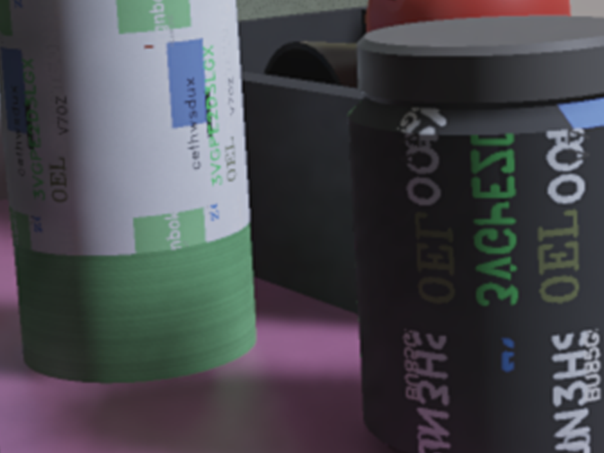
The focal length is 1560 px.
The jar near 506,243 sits 36.4 cm from the camera.
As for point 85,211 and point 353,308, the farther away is point 353,308.
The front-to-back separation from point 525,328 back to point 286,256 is 19.6 cm.
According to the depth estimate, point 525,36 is 37.3 cm from the camera.
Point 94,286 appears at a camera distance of 46.7 cm.
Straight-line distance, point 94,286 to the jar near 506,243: 15.1 cm.
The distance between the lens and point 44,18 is 45.2 cm.
